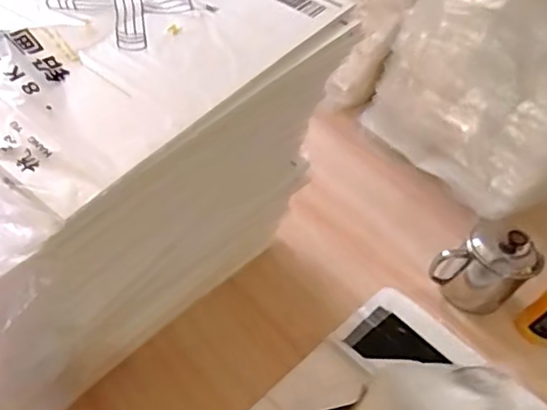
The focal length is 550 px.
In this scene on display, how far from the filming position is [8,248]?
300mm

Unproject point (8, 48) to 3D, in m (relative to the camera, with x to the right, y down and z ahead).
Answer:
(-0.191, -0.114, 0.390)

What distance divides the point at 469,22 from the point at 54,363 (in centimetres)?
67.1

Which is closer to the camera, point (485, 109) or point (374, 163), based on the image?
point (485, 109)

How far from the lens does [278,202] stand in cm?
70.4

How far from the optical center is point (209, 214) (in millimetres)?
555

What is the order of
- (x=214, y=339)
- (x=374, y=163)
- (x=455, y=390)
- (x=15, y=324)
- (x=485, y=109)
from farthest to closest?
(x=374, y=163), (x=485, y=109), (x=214, y=339), (x=455, y=390), (x=15, y=324)

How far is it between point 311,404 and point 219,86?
14.60 inches

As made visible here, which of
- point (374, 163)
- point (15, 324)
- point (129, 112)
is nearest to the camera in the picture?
point (15, 324)

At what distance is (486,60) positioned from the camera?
0.83m

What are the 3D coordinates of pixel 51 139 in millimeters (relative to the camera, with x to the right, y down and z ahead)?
(-149, -45, 360)

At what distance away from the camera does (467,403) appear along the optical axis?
524 millimetres

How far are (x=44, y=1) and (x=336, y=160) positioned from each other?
0.60m

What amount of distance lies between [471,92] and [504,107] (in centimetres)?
4.8

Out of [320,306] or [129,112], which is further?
[320,306]

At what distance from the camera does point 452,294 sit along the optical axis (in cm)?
80.3

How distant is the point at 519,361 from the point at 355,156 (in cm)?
40.4

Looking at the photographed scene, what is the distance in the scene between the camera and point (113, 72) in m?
0.43

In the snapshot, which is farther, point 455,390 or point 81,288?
point 455,390

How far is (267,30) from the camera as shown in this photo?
521mm

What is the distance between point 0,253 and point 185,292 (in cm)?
34.2

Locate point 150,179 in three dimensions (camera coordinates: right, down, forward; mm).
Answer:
(-91, -19, 404)

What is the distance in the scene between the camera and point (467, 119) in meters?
0.89
